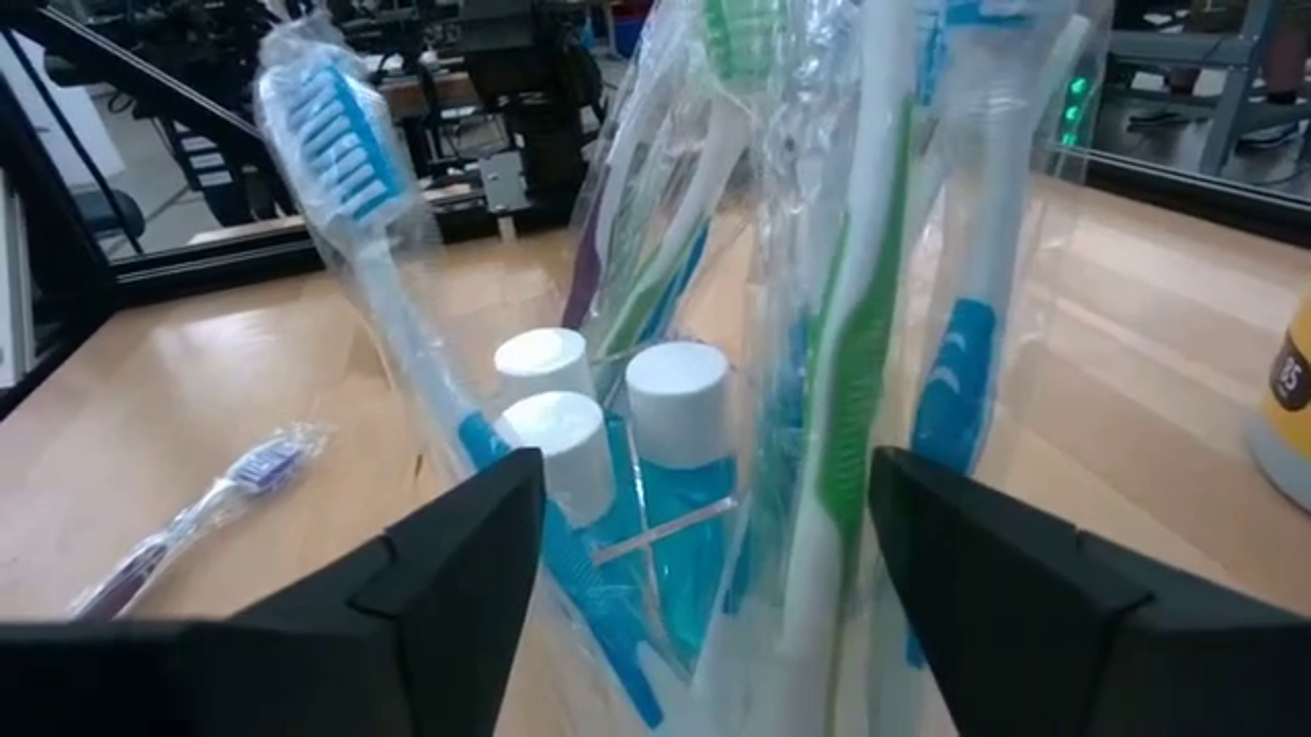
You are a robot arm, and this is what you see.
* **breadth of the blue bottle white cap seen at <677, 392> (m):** 0.021
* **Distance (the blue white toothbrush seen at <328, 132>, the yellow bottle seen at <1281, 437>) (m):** 0.284
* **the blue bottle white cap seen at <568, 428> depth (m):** 0.130
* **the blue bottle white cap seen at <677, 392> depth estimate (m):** 0.139
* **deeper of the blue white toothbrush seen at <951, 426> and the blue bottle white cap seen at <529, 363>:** blue bottle white cap
